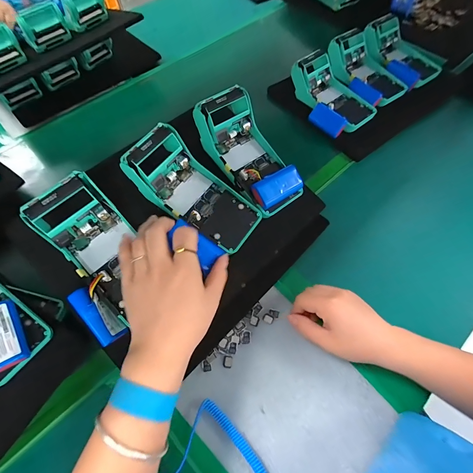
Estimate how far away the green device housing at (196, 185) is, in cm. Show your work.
Edges: (137, 142), (242, 244)
Actual size ~ 18.6 cm
Size in pixels = sqrt((242 - 137)**2 + (244 - 142)**2) = 146 px
Focal length ~ 270 px
Depth = focal length * actual size / size in pixels = 270 * 18.6 / 146 = 34.4 cm
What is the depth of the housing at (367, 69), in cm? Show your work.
Edges: (336, 37), (388, 103)
Actual size ~ 16.9 cm
Size in pixels = sqrt((388 - 336)**2 + (103 - 37)**2) = 84 px
Depth = focal length * actual size / size in pixels = 270 * 16.9 / 84 = 54.3 cm
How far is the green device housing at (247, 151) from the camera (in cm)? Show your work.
Edges: (210, 96), (282, 209)
Actual size ~ 17.6 cm
Size in pixels = sqrt((282 - 210)**2 + (209 - 96)**2) = 134 px
Depth = focal length * actual size / size in pixels = 270 * 17.6 / 134 = 35.5 cm
